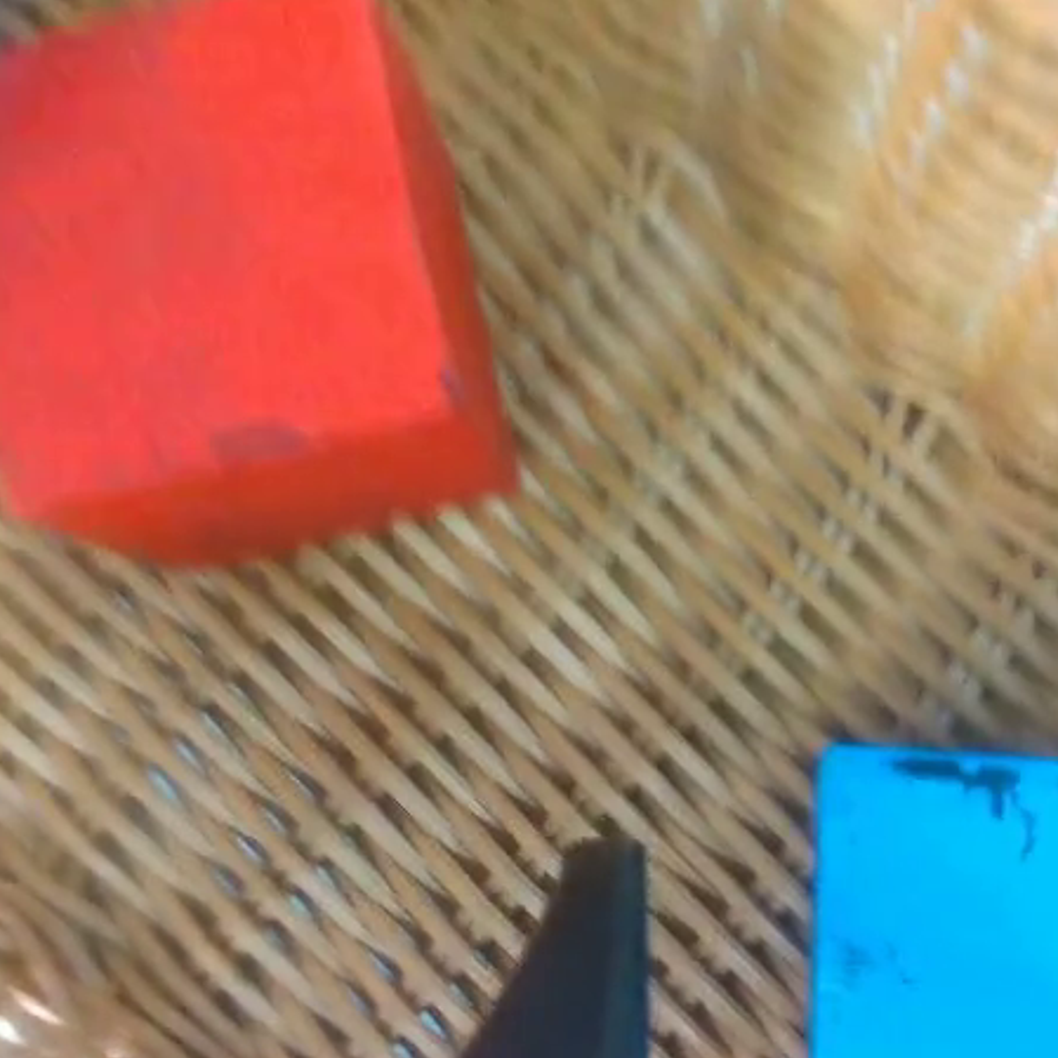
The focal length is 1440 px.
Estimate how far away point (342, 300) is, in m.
0.147
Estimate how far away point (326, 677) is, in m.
0.195
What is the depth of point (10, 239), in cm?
15.2
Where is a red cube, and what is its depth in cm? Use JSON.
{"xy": [208, 255], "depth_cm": 14.9}
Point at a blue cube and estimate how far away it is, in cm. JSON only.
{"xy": [1054, 917], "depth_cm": 13.3}
